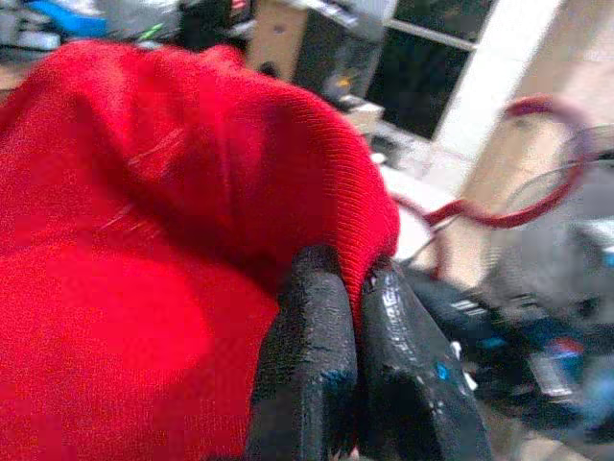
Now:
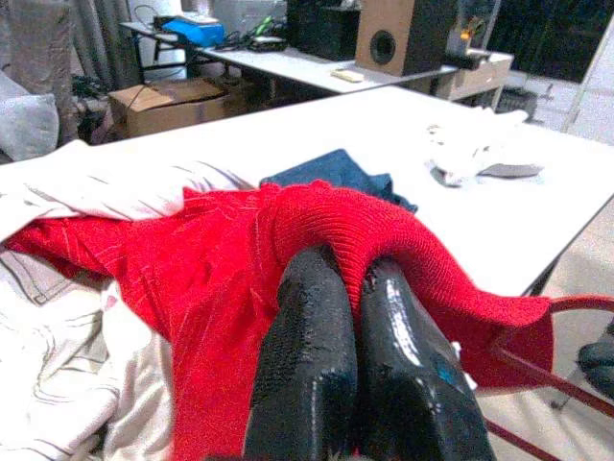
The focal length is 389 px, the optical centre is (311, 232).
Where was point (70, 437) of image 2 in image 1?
out of view
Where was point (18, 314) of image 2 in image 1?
out of view
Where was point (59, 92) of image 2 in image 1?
out of view
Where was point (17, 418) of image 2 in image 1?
out of view
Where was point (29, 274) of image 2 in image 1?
out of view
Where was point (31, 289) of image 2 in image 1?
out of view
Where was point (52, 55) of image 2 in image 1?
out of view
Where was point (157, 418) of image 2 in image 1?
out of view
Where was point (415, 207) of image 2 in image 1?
hidden
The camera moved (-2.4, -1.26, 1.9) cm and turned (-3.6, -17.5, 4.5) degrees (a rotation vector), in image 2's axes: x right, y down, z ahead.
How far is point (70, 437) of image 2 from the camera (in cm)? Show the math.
Same point in image 1: out of view, so can't triangulate
Depth by eye ≈ 25.4 cm
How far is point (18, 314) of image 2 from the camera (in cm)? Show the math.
Same point in image 1: out of view, so can't triangulate
Depth by eye ≈ 33.0 cm
